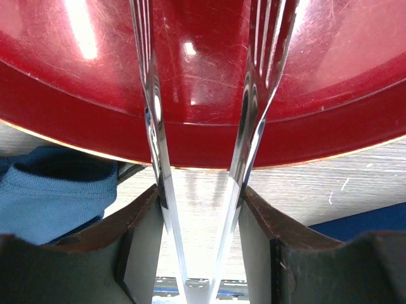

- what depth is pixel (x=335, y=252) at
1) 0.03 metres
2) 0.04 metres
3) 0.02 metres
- 2) 0.04 metres
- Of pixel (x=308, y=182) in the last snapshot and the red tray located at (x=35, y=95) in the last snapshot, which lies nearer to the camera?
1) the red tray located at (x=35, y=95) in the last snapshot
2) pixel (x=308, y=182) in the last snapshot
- 1) the red tray located at (x=35, y=95) in the last snapshot
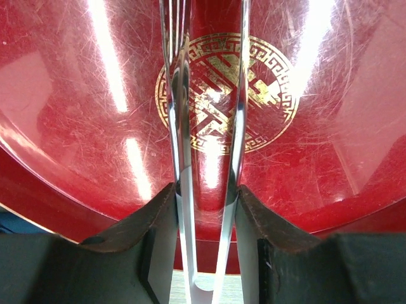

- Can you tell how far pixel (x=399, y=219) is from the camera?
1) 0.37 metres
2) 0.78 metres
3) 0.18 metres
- 3) 0.18 metres
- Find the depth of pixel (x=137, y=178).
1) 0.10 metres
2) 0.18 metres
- 2) 0.18 metres
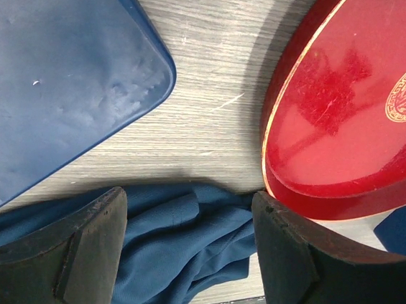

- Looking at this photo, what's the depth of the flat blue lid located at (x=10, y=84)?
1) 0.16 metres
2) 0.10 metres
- 1) 0.16 metres
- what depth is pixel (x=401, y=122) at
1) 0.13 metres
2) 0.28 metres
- 2) 0.28 metres
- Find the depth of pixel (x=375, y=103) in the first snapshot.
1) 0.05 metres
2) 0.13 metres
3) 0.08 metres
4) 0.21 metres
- 2) 0.13 metres
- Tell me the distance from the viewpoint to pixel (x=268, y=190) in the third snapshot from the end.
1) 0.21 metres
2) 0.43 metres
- 1) 0.21 metres
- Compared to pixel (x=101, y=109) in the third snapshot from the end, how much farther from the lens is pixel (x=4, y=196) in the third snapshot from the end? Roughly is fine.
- 0.02 metres.
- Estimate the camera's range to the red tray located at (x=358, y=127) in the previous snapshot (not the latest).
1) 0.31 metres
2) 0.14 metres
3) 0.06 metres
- 2) 0.14 metres
